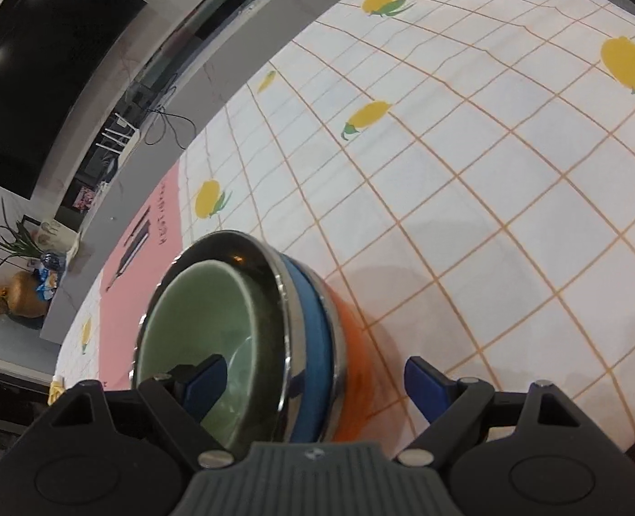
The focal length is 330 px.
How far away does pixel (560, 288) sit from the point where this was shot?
5.2 inches

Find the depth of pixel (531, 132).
6.6 inches

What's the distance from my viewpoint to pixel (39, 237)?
60.8 inches

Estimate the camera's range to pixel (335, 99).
11.8 inches

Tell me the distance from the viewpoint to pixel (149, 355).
6.0 inches

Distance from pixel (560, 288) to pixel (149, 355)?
8.1 inches

